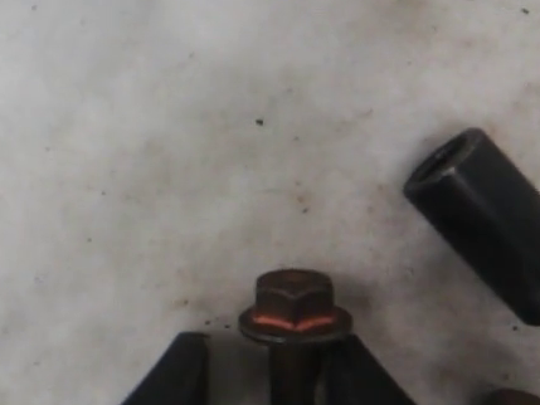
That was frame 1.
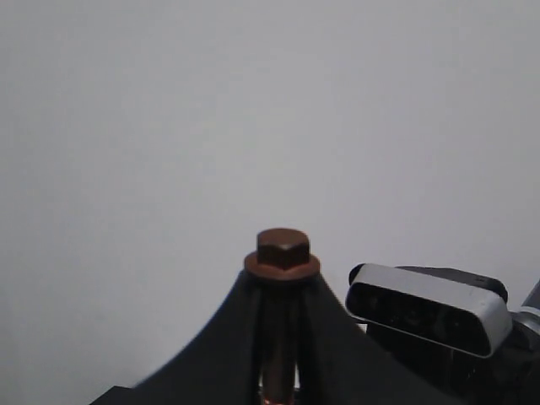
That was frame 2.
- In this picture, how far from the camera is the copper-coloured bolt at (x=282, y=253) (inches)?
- 4.0 inches
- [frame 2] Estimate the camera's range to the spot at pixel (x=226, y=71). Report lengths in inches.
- 24.9 inches
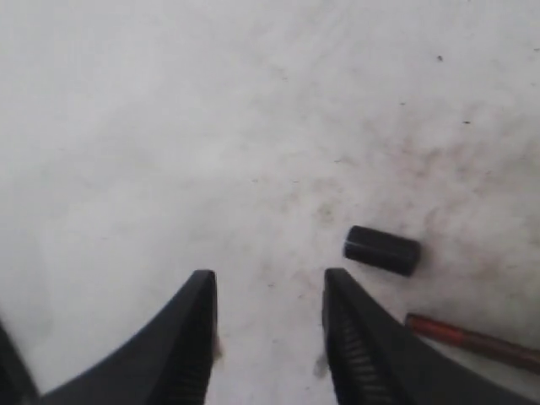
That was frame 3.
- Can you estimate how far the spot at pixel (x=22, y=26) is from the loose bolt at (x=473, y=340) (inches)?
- 17.0 inches
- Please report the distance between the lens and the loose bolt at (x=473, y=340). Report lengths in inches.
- 7.6 inches
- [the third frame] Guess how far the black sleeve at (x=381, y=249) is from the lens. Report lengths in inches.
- 8.0 inches
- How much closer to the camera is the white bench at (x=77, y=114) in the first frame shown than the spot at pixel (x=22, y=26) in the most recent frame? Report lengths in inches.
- 10.4 inches
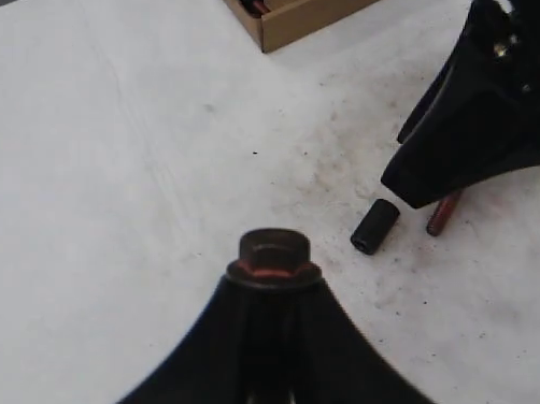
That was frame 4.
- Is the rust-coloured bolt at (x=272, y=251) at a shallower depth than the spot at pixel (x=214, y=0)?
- Yes
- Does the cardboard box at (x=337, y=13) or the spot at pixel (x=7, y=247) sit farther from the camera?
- The cardboard box at (x=337, y=13)
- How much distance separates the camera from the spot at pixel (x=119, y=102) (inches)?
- 16.2 inches
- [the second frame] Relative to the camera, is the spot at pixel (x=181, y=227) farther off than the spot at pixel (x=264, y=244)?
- Yes
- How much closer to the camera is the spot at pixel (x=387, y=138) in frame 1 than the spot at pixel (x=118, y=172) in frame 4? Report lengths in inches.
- 10.4 inches
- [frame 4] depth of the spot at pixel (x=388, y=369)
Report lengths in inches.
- 3.2 inches
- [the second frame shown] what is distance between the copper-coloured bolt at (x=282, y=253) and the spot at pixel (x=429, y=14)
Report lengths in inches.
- 21.1 inches
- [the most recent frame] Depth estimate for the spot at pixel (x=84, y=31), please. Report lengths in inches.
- 17.6 inches
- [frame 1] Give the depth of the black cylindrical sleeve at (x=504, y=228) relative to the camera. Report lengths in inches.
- 4.2 inches
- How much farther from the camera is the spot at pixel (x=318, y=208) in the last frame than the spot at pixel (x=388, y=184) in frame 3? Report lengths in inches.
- 5.7 inches
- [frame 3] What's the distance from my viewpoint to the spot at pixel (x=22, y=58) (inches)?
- 14.9 inches
